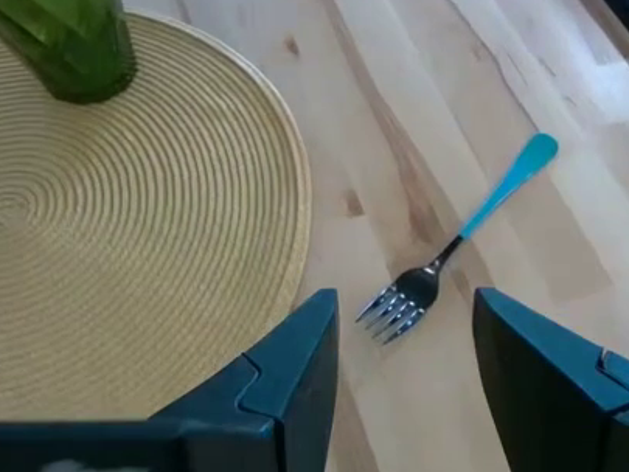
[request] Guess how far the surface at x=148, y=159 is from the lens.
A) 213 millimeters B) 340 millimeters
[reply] B) 340 millimeters
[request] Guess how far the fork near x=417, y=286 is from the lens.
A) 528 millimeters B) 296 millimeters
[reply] B) 296 millimeters
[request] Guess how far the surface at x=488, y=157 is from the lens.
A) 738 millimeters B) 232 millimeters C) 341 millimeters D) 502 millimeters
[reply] C) 341 millimeters
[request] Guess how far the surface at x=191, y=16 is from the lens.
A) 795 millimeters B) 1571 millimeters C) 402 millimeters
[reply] C) 402 millimeters
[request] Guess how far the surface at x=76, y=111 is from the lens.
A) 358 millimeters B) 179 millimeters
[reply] A) 358 millimeters
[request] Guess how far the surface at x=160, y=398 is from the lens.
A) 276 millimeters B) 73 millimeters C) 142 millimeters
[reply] A) 276 millimeters
